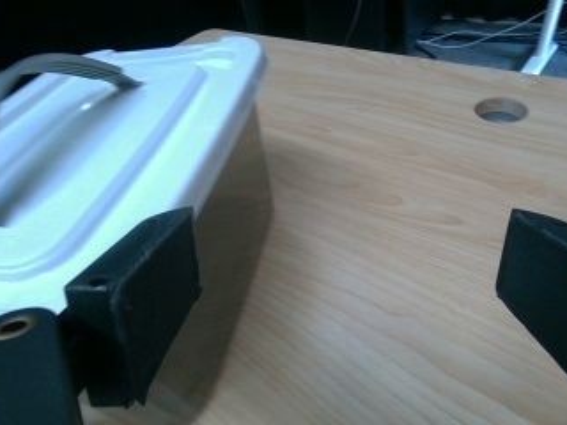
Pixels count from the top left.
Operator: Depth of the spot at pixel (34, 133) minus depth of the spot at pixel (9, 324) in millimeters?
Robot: ~158 millimetres
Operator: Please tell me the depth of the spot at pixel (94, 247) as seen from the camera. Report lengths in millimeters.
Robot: ~147 millimetres
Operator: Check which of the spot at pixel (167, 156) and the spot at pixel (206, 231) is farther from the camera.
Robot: The spot at pixel (206, 231)
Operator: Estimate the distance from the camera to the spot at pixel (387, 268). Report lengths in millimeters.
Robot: ~267 millimetres
